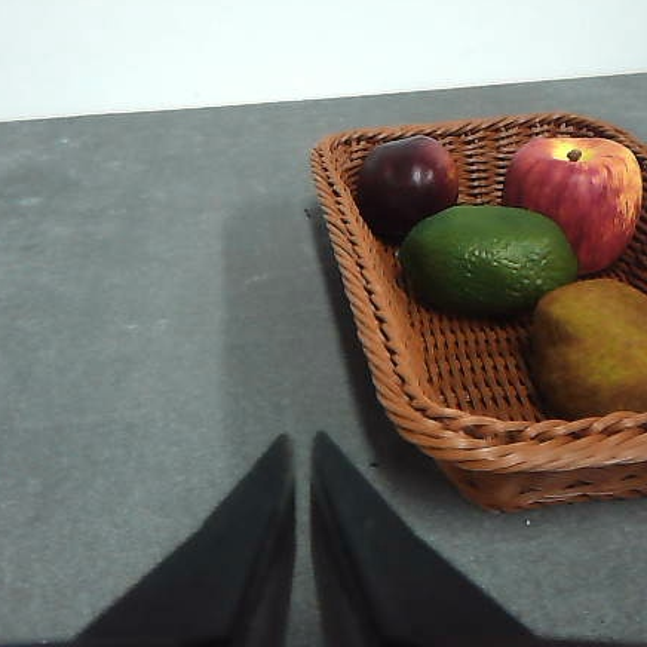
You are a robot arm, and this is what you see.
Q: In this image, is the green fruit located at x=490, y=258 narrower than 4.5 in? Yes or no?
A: yes
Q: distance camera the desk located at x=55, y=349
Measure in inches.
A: About 14.0 in from the camera.
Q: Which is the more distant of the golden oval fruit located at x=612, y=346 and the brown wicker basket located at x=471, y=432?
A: The golden oval fruit sits farther back.
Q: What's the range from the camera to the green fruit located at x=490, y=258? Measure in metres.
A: Roughly 0.315 m from the viewpoint.
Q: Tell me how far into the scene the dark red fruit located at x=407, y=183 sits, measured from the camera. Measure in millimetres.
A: 386 mm, roughly.
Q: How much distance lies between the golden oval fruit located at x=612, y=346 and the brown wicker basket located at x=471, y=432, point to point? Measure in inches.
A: roughly 3.2 in
